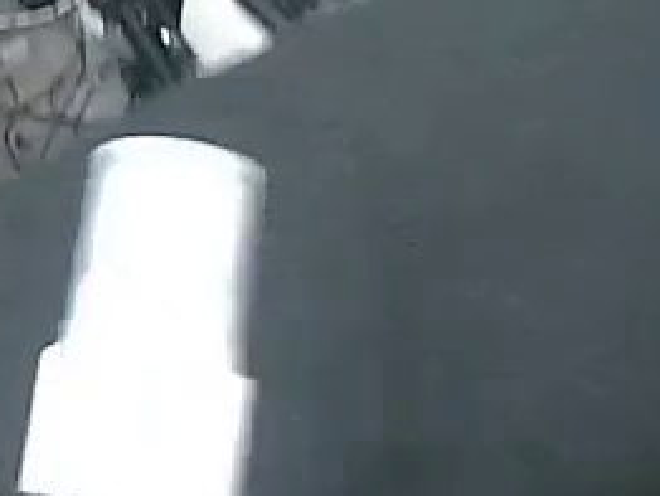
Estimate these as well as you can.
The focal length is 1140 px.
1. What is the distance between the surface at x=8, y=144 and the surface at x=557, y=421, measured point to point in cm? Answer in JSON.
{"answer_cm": 50.4}
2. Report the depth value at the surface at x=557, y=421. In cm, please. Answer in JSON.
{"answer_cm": 19.8}
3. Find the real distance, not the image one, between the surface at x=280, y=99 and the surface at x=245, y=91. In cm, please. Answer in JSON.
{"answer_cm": 0.8}
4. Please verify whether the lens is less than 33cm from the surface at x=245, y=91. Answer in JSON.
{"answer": true}
